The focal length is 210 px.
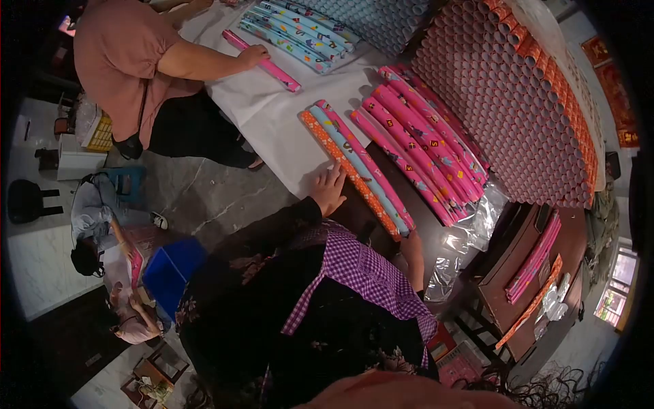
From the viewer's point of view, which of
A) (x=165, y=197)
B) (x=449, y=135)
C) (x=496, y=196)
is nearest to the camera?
(x=449, y=135)

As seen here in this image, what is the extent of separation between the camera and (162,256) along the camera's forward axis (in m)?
1.016

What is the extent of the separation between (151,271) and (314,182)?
1.378m

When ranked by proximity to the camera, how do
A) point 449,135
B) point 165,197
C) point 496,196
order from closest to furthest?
point 449,135, point 496,196, point 165,197

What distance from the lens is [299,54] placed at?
55.2 centimetres

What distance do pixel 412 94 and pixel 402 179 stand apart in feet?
0.857

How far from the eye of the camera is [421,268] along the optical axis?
0.504m

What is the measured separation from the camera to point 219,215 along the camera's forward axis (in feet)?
4.682

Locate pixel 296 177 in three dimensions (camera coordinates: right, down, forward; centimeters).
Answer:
(-9.0, -8.3, 61.8)

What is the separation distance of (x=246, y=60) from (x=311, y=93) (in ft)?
0.821

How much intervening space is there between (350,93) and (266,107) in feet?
0.869

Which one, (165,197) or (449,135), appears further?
(165,197)

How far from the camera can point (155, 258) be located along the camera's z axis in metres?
1.043

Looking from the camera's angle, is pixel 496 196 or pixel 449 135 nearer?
pixel 449 135

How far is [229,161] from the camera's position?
3.255 ft

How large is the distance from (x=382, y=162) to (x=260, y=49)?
57.1 centimetres

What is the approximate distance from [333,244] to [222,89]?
64.6 centimetres

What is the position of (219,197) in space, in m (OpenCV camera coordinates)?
(-0.797, -0.055, 1.410)

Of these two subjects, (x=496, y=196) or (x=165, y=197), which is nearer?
(x=496, y=196)

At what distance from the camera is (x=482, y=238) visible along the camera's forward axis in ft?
1.981

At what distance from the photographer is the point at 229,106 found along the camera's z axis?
0.591 meters

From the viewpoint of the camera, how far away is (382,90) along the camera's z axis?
53.8cm

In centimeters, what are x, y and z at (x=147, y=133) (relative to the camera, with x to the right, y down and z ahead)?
(-52.7, -21.1, 41.6)
